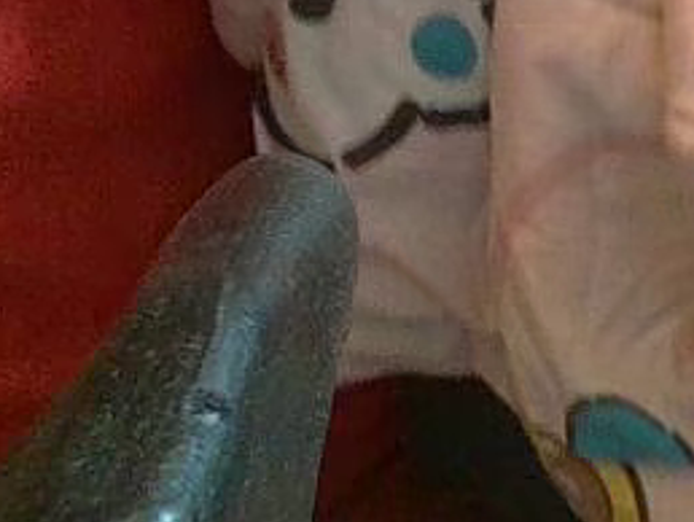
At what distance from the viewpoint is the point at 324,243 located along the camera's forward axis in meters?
0.093

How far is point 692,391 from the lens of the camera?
35.4 centimetres

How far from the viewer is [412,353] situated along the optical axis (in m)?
0.451

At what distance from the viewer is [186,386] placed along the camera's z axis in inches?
2.67

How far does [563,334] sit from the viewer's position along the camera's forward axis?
366mm

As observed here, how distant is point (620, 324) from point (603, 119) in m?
0.070

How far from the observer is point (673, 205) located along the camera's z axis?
1.067ft

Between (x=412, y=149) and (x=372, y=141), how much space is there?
0.016 meters

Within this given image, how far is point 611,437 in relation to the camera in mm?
375

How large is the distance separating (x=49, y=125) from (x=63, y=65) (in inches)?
0.92

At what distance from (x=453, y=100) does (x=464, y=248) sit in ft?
0.186

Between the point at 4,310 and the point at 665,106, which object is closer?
the point at 665,106

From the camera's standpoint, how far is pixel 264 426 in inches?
2.83

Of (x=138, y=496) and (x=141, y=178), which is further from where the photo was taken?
(x=141, y=178)

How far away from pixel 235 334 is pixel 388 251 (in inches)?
13.71

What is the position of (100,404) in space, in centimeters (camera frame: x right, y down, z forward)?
(-1.4, 0.8, 6.8)

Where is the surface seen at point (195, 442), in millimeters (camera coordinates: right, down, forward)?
(-8, 10, 64)

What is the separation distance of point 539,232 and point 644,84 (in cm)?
6.3

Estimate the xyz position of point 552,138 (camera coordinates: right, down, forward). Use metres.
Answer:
(0.066, -0.040, 0.347)

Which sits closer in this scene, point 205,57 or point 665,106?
point 665,106

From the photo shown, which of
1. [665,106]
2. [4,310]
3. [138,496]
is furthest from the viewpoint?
[4,310]

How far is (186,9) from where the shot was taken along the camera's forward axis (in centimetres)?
45.5

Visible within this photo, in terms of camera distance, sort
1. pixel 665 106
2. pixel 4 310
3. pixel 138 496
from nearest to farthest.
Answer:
pixel 138 496 < pixel 665 106 < pixel 4 310
